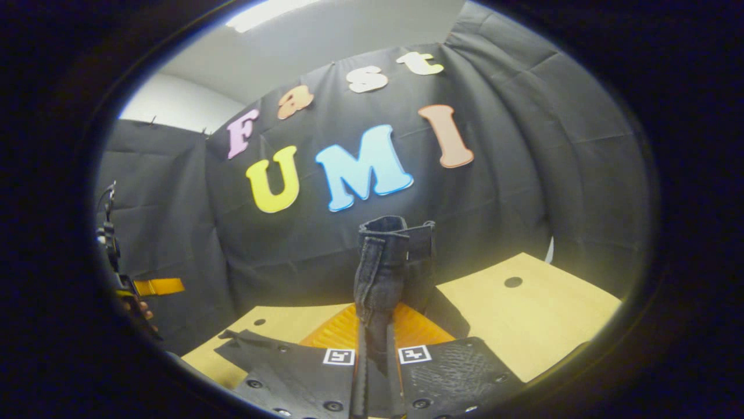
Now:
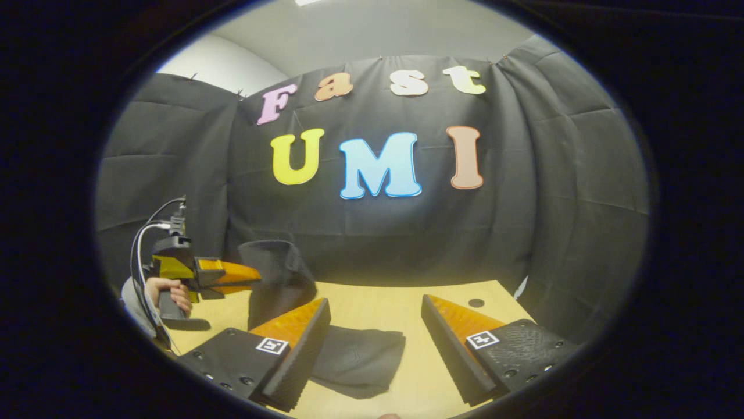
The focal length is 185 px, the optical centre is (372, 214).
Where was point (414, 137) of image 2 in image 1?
[388, 128]
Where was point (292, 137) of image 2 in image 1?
[265, 162]
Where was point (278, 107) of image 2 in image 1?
[244, 136]
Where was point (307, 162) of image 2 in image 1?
[287, 184]
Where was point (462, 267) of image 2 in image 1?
[483, 250]
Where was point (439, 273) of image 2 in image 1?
[462, 262]
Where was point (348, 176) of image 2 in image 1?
[332, 186]
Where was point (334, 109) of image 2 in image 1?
[300, 123]
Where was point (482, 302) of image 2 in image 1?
[520, 280]
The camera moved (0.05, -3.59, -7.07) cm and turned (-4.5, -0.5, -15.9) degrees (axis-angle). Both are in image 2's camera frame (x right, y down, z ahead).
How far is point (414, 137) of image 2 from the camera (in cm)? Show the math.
Same point in image 1: (388, 128)
Lens distortion: too large to triangulate
Depth by eye: about 68.0 cm
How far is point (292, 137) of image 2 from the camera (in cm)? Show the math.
Same point in image 1: (265, 162)
Lens distortion: too large to triangulate
Depth by eye: about 80.1 cm
